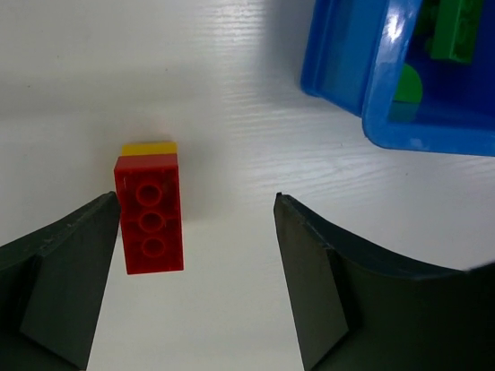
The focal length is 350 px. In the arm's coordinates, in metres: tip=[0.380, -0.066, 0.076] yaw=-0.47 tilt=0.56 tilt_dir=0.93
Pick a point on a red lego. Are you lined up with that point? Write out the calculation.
Red lego: at (145, 178)
Where the gripper would land: (187, 150)
Gap right in the image ≈ -0.023 m
Gap up in the image ≈ 0.001 m
Image right, in the arm's axes = (cos(yaw), sin(yaw)) = (cos(-0.47), sin(-0.47)) = (0.892, -0.453)
Image up, in the arm's axes = (-sin(yaw), cos(yaw)) = (0.453, 0.892)
Move = gap right × image right + gap up × image up = -0.023 × (0.892, -0.453) + 0.001 × (0.453, 0.892) = (-0.020, 0.011) m
Goal = tip + move = (0.380, -0.066) + (-0.020, 0.011) = (0.360, -0.055) m
Distance to move = √((-0.020)² + 0.011²) = 0.023 m
Lined up (within 0.02 m)? 0.023 ≥ 0.02, so no
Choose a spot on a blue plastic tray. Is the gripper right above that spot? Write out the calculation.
Blue plastic tray: at (366, 12)
Where the gripper would land: (187, 150)
Gap right in the image ≈ 0.075 m
Gap up in the image ≈ 0.076 m
Image right, in the arm's axes = (cos(yaw), sin(yaw)) = (cos(-0.47), sin(-0.47)) = (0.892, -0.453)
Image up, in the arm's axes = (-sin(yaw), cos(yaw)) = (0.453, 0.892)
Move = gap right × image right + gap up × image up = 0.075 × (0.892, -0.453) + 0.076 × (0.453, 0.892) = (0.101, 0.034) m
Goal = tip + move = (0.380, -0.066) + (0.101, 0.034) = (0.481, -0.032) m
Distance to move = √(0.101² + 0.034²) = 0.107 m
Lined up (within 0.02 m)? 0.107 ≥ 0.02, so no
